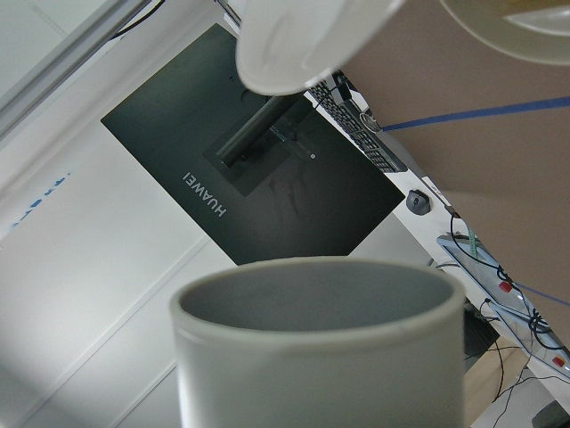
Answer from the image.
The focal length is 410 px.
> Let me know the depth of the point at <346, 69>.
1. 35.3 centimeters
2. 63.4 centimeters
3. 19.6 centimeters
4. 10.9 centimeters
2
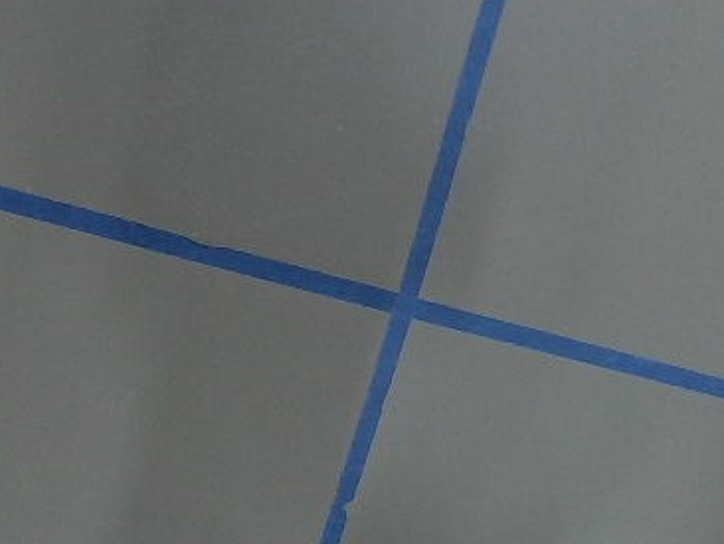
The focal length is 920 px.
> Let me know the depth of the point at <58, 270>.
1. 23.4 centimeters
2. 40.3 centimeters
2
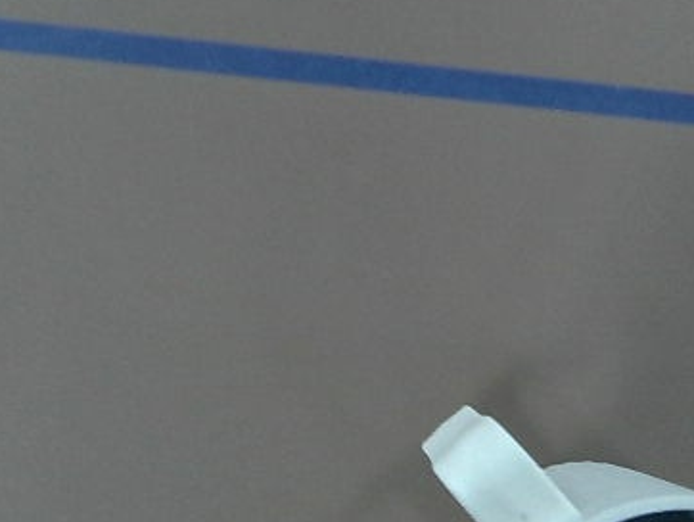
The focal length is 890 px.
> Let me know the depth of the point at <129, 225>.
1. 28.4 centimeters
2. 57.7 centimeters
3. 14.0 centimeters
1
